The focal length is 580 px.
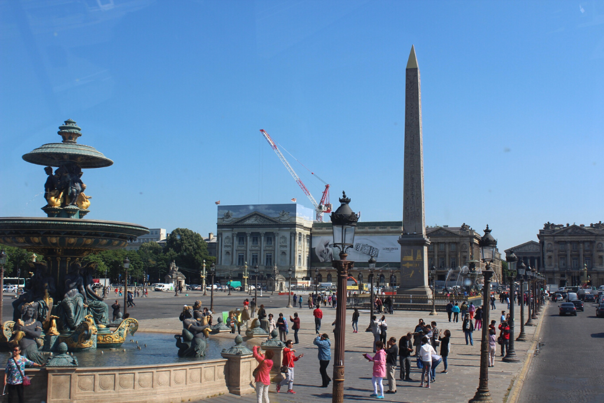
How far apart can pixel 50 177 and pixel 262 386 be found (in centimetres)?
893

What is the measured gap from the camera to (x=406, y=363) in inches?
601

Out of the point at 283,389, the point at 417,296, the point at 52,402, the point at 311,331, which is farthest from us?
the point at 417,296

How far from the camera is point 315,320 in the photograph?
26.4m

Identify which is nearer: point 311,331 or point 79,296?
point 79,296

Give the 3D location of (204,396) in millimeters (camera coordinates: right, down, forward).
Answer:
(-1898, 3813, 11367)

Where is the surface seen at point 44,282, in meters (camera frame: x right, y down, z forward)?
(-6.52, 2.05, 14.72)

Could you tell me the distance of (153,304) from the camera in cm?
5212

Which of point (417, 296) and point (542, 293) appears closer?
point (417, 296)

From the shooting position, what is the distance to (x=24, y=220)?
13.7 meters

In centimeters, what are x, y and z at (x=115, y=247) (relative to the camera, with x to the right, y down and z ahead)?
(-502, 125, 1568)

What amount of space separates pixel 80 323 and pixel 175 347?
2.85 m

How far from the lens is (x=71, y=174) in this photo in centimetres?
1605

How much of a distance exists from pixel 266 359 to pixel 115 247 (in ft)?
21.8

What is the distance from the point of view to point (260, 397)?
10711mm

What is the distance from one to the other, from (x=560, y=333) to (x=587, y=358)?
10.9 metres

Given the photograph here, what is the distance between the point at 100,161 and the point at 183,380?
781 centimetres

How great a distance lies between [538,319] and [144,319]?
86.6ft

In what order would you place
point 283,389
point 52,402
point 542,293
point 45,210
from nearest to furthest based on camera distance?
point 52,402 < point 283,389 < point 45,210 < point 542,293

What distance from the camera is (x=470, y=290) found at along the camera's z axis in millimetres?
55250

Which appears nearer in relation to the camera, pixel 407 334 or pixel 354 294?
pixel 407 334

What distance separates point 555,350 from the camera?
73.7 ft

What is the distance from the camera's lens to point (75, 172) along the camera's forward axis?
53.0 feet
